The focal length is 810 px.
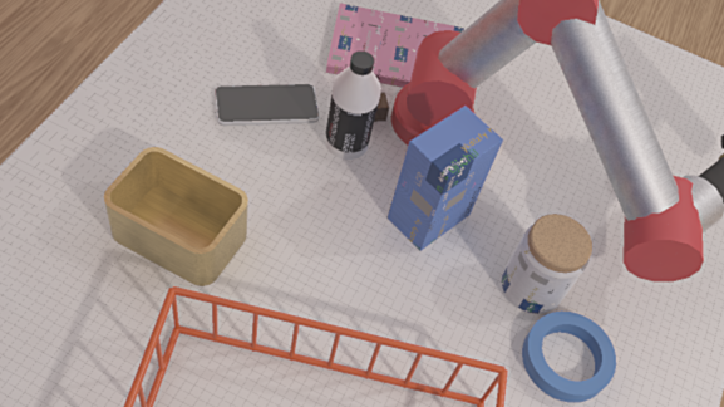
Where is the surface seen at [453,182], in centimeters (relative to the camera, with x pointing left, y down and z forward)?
(-10.8, -2.4, 95.4)

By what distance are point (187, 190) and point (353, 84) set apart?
249 mm

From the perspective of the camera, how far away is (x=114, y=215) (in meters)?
0.951

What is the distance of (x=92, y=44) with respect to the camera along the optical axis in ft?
6.816

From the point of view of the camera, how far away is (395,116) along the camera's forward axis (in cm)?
114.9

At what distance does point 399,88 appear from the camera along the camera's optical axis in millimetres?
1221

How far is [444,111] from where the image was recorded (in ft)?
3.580

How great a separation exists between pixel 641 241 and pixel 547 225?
0.358ft

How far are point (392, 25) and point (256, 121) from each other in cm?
28.7

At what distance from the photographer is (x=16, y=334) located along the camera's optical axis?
91.9 cm

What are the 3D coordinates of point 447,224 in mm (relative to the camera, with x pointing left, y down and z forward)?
(-112, 27, 1058)

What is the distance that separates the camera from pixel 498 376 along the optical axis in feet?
2.872

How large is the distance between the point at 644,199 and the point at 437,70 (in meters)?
0.309

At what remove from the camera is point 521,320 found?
1021 mm

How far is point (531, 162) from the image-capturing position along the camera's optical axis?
1.175 m

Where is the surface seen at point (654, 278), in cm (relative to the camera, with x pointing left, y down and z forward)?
(-35.9, 9.2, 98.6)
